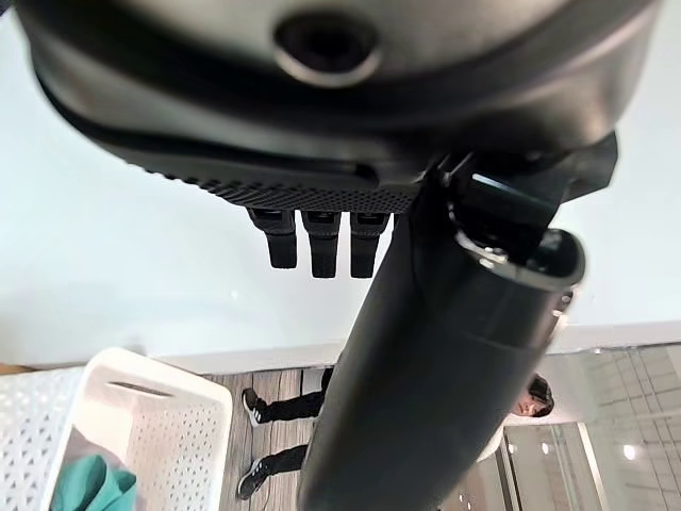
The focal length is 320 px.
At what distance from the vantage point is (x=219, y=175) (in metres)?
0.069

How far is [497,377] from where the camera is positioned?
0.061 m

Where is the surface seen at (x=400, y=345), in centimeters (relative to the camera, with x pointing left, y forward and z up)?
(-0.9, 6.6, -1.6)

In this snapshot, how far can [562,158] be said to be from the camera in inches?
2.29

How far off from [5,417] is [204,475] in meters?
0.239

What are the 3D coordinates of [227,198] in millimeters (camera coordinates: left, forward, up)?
(35, 87, 19)

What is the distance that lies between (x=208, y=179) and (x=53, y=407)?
0.298 m

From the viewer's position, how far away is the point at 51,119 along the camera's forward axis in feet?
1.525

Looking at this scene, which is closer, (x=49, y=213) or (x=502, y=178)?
(x=502, y=178)

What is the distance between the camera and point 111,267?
0.369 m

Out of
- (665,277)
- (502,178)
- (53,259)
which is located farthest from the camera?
(53,259)

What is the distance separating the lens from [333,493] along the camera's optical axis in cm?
8.8

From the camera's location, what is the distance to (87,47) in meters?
0.042

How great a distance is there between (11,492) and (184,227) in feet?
0.875

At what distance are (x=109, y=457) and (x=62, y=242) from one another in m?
0.256

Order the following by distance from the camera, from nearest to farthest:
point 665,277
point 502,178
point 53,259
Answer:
point 502,178, point 665,277, point 53,259

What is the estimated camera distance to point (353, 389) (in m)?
0.075

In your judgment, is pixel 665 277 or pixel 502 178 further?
pixel 665 277

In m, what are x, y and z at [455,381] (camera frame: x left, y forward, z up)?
(-0.020, 0.063, -0.022)

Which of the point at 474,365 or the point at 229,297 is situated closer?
the point at 474,365

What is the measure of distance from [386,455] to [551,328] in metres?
0.046

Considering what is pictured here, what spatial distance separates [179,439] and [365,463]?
46.8cm

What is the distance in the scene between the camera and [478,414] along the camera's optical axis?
0.216 feet
